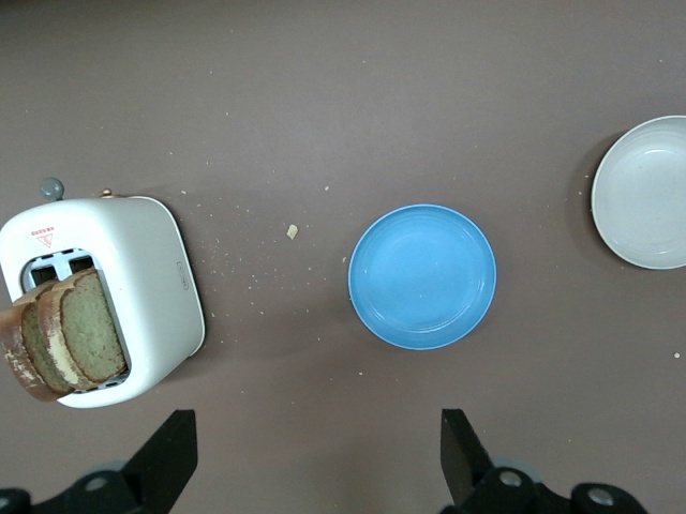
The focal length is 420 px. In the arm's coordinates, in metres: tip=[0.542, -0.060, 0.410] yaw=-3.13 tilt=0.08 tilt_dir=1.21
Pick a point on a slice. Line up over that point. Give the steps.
Slice: pixel (75, 316)
Spot straight below the gripper: (348, 256)
Gap right in the picture ≈ -0.249 m
Gap up in the picture ≈ -0.020 m
Picture right, in the arm's axes = (cos(yaw), sin(yaw)) = (cos(-3.13), sin(-3.13)) = (-1.000, -0.012)
Picture up, in the arm's axes = (-sin(yaw), cos(yaw)) = (0.012, -1.000)
Move = gap right × picture right + gap up × picture up = -0.249 × (-1.000, -0.012) + (-0.020) × (0.012, -1.000) = (0.249, 0.023) m
Goal = tip + move = (0.542, -0.060) + (0.249, 0.023) = (0.791, -0.037) m
Length of the move = √(0.249² + 0.023²) = 0.250 m
Lined up before moving (within 0.02 m)? 0.250 ≥ 0.02, so no
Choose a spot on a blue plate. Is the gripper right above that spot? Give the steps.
Blue plate: pixel (422, 262)
Spot straight below the gripper: (348, 256)
Gap right in the picture ≈ 0.102 m
Gap up in the picture ≈ -0.010 m
Picture right, in the arm's axes = (cos(yaw), sin(yaw)) = (cos(-3.13), sin(-3.13)) = (-1.000, -0.012)
Picture up, in the arm's axes = (-sin(yaw), cos(yaw)) = (0.012, -1.000)
Move = gap right × picture right + gap up × picture up = 0.102 × (-1.000, -0.012) + (-0.010) × (0.012, -1.000) = (-0.102, 0.009) m
Goal = tip + move = (0.542, -0.060) + (-0.102, 0.009) = (0.440, -0.051) m
Length of the move = √((-0.102)² + 0.009²) = 0.102 m
Lined up (within 0.02 m)? 0.102 ≥ 0.02, so no
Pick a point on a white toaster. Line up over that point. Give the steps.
White toaster: pixel (124, 236)
Spot straight below the gripper: (348, 256)
Gap right in the picture ≈ -0.231 m
Gap up in the picture ≈ 0.048 m
Picture right, in the arm's axes = (cos(yaw), sin(yaw)) = (cos(-3.13), sin(-3.13)) = (-1.000, -0.012)
Picture up, in the arm's axes = (-sin(yaw), cos(yaw)) = (0.012, -1.000)
Move = gap right × picture right + gap up × picture up = -0.231 × (-1.000, -0.012) + 0.048 × (0.012, -1.000) = (0.232, -0.045) m
Goal = tip + move = (0.542, -0.060) + (0.232, -0.045) = (0.774, -0.105) m
Length of the move = √(0.232² + (-0.045)²) = 0.236 m
Lined up before moving (within 0.02 m)? 0.236 ≥ 0.02, so no
